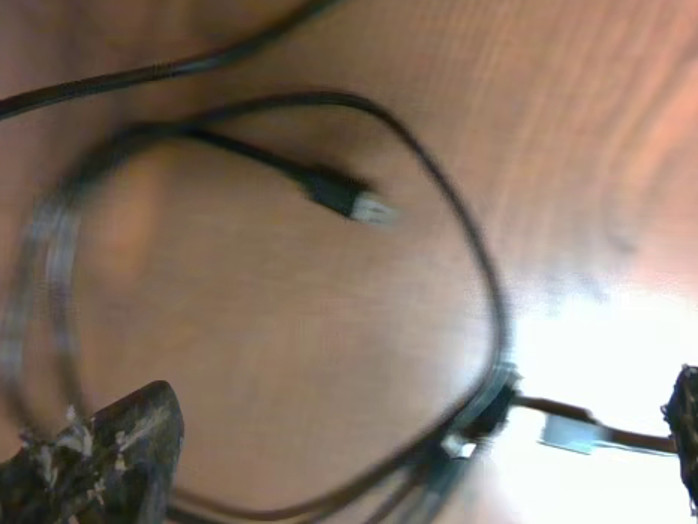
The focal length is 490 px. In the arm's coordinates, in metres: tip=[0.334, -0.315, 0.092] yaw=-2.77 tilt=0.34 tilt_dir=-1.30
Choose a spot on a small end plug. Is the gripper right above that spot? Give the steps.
Small end plug: at (357, 207)
Spot straight below the gripper: (403, 315)
Error right in the image ~ -0.019 m
Error up in the image ~ 0.044 m
Image right, in the arm's axes = (cos(yaw), sin(yaw)) = (cos(-2.77), sin(-2.77)) = (-0.932, -0.363)
Image up, in the arm's axes = (-sin(yaw), cos(yaw)) = (0.363, -0.932)
Move = error right * image right + error up * image up = -0.019 * (-0.932, -0.363) + 0.044 * (0.363, -0.932) = (0.034, -0.034) m
Goal = tip + move = (0.334, -0.315) + (0.034, -0.034) = (0.368, -0.349) m
Length of the move = sqrt(0.034**2 + (-0.034)**2) = 0.048 m
Lined up (within 0.02 m)? 0.048 >= 0.02, so no
